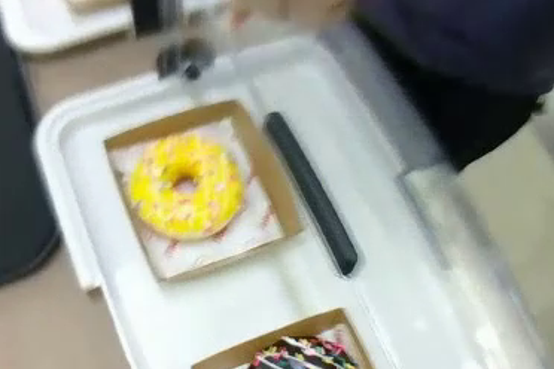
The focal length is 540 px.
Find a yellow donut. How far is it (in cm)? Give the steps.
Position in the image: (182, 212)
Opposite edges: (140, 159), (233, 215)
Span in the image = sqrt((233 - 140)**2 + (215 - 159)**2) = 109 px
True span ~ 9.0 cm
Distance = focal length * true span / span in the image = 540 * 9.0 / 109 = 44.6 cm
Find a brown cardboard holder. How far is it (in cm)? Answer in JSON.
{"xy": [274, 189], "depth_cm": 45.2}
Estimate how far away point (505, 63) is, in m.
0.50
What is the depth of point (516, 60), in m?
0.49
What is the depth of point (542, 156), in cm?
151.0
